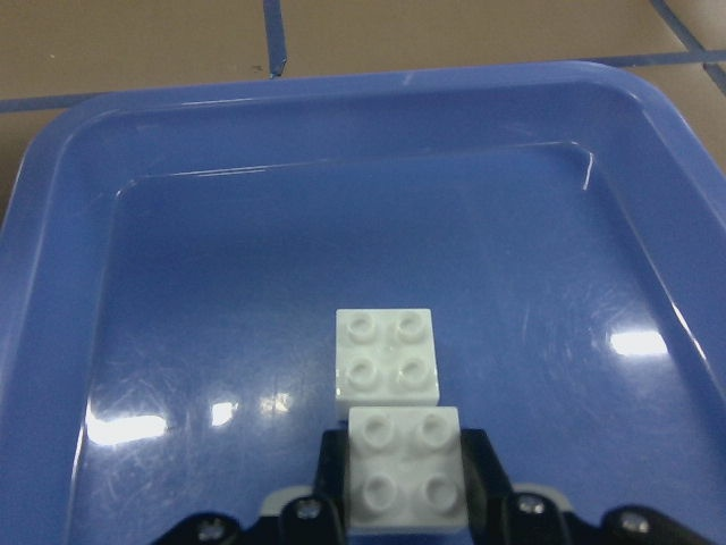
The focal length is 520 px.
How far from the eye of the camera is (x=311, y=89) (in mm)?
223

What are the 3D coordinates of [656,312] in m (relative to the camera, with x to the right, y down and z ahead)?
(0.110, 0.017, 0.200)

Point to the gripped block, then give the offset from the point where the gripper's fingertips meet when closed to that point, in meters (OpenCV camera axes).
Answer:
[405, 470], offset (-0.001, -0.005, -0.017)

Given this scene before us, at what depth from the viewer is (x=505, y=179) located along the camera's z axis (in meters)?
0.24

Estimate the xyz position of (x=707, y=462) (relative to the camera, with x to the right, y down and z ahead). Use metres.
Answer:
(0.110, 0.063, 0.169)

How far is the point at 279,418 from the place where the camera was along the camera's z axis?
17.5 cm

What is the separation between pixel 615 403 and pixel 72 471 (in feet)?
0.59

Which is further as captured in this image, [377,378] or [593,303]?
[593,303]

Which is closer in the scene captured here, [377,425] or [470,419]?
[377,425]

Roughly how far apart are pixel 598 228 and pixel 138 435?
0.636ft

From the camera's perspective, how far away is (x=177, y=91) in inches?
8.62

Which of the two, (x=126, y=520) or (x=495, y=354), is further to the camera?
(x=495, y=354)

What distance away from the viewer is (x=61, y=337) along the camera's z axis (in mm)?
177

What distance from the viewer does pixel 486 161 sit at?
244 mm

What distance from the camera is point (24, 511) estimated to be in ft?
0.47

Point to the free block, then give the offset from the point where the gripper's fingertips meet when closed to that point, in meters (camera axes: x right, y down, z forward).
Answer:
(386, 355), offset (-0.006, -0.032, 0.007)

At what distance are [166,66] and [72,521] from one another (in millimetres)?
226

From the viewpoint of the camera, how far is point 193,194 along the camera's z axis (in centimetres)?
22.9

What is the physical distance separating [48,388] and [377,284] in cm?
11.6
